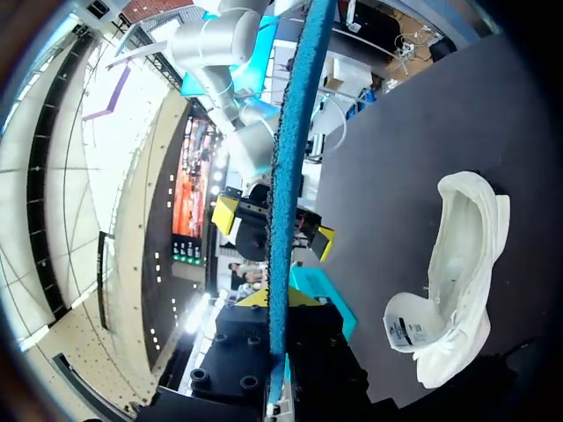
Give me the depth of the point at [276, 74]. Report lengths in m. Digits only.
Answer:
2.94
The point at [127, 170] — depth (m)? Digits only.
Answer:
4.07
Please tell me the depth of the point at [143, 327] as seen from the camera. Report lengths in m. Digits only.
Answer:
4.06
Would the point at [176, 226] be more than 3 meters from the camera in this shot? (yes/no)
Answer:
Yes.
From where the camera sits, does the point at [374, 123] lie nearer than the point at [141, 307]? (yes/no)
Answer:
Yes.
distance from camera to the point at [137, 323] (m)? Digits only.
Answer:
3.84
